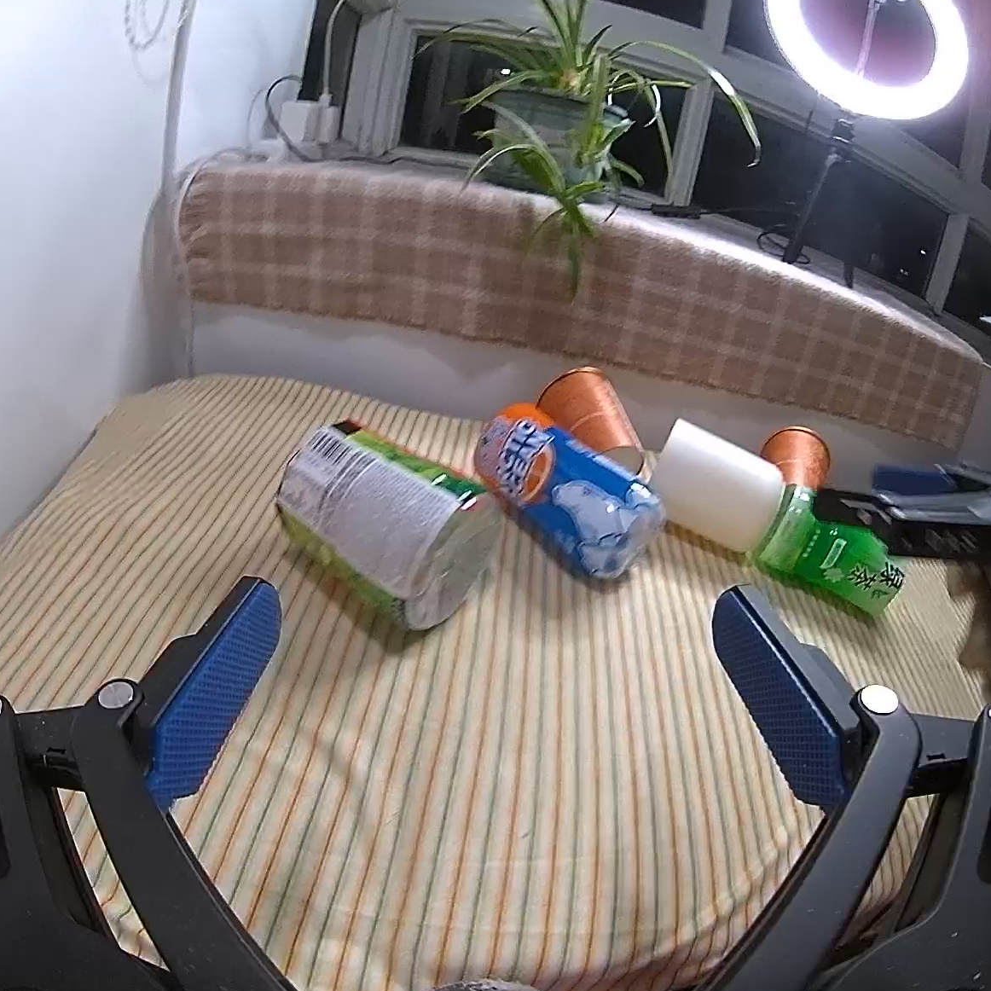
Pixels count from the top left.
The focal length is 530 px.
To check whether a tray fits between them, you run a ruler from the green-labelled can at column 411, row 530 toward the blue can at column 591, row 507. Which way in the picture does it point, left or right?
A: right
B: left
A

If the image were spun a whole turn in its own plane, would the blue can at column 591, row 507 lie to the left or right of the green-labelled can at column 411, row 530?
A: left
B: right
B

